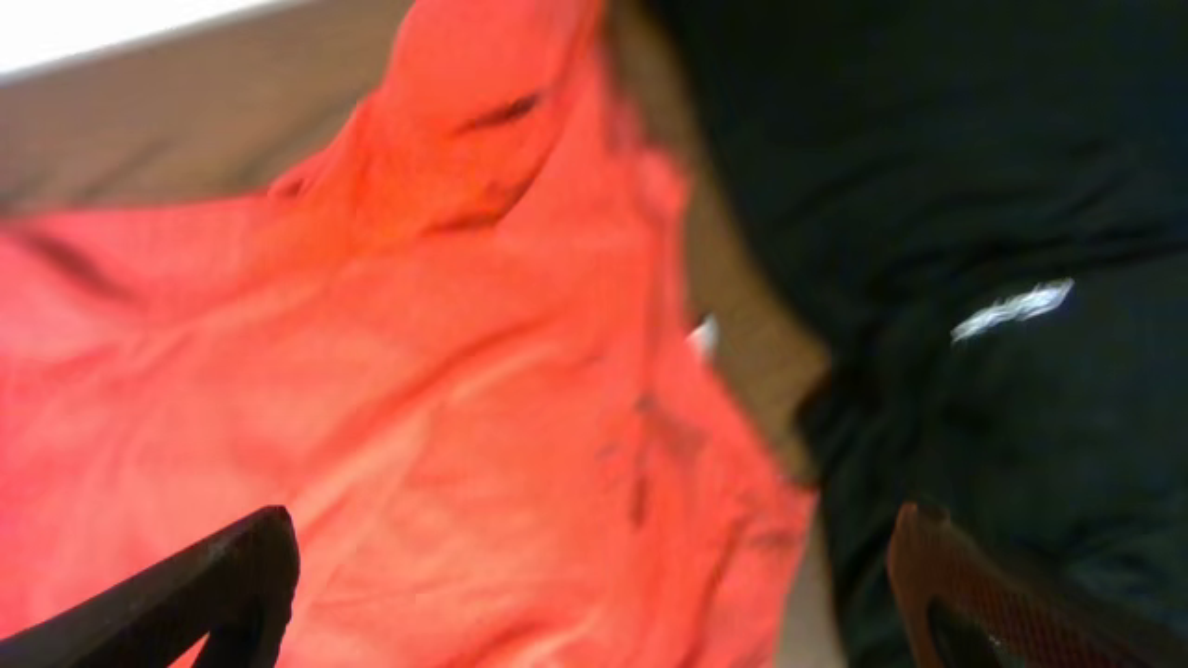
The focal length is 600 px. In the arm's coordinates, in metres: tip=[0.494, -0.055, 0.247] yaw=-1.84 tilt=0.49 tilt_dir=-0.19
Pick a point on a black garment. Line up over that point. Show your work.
Black garment: pixel (947, 132)
Spot straight below the gripper: (610, 419)
Offset right in the picture ≈ 0.190 m
Offset up in the picture ≈ 0.162 m
Picture right, in the arm's axes = (cos(yaw), sin(yaw)) = (cos(-1.84), sin(-1.84)) = (-0.266, -0.964)
Picture up, in the arm's axes = (-sin(yaw), cos(yaw)) = (0.964, -0.266)
Move = offset right * picture right + offset up * picture up = 0.190 * (-0.266, -0.964) + 0.162 * (0.964, -0.266) = (0.106, -0.226) m
Target = tip + move = (0.494, -0.055) + (0.106, -0.226) = (0.600, -0.281) m
Distance to move = sqrt(0.106^2 + (-0.226)^2) = 0.250 m
Lined up before the move (within 0.02 m)? 0.250 >= 0.02, so no
